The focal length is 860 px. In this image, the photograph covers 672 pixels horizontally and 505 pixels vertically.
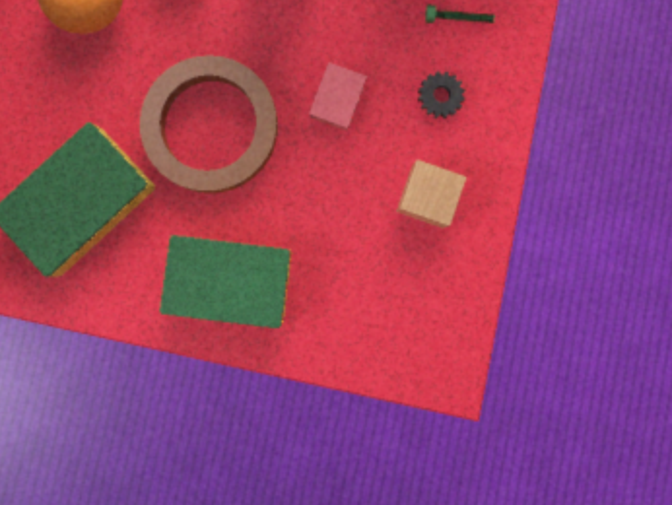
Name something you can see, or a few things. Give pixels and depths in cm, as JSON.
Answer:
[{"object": "block", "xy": [336, 96], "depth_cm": 67.2}]

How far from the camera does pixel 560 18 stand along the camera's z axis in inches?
57.79

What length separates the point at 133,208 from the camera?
681 millimetres

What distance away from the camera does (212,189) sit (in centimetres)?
66.3

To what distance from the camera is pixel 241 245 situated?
0.651 metres
